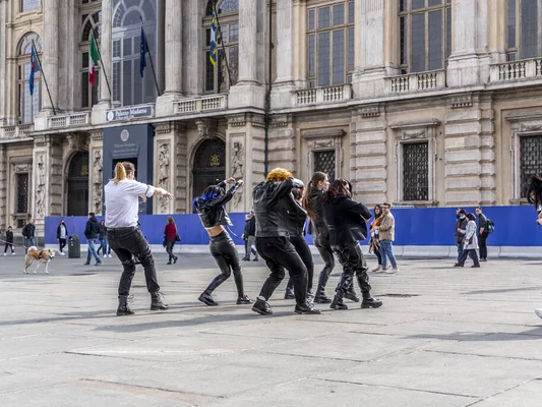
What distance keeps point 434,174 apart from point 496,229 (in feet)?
15.8

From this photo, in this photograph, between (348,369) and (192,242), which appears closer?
(348,369)

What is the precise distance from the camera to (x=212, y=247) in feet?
41.7

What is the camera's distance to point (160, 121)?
41.3m

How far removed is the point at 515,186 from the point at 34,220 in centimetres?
2673

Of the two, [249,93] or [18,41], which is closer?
[249,93]

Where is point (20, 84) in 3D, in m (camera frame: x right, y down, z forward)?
(-14.65, -6.94, 51.05)

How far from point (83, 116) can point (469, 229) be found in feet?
89.9

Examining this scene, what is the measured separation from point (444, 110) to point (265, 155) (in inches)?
357

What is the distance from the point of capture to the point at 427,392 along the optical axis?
5.94m

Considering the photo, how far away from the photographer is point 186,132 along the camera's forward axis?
137 ft

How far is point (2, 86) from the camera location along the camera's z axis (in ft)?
168

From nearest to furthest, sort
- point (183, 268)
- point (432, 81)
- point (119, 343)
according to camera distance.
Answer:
point (119, 343)
point (183, 268)
point (432, 81)

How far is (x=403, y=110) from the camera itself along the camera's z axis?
1371 inches

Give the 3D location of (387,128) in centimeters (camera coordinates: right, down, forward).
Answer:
(473, -302, 3528)

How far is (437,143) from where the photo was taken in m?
34.0

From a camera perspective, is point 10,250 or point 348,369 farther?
point 10,250

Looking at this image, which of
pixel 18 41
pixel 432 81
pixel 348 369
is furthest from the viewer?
pixel 18 41

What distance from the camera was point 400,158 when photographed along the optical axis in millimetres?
35034

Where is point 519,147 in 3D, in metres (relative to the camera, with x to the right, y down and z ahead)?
(9.15, -2.08, 32.16)

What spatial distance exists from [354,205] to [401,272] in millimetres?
10559

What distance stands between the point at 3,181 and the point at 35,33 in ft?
29.0

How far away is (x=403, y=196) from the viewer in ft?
115
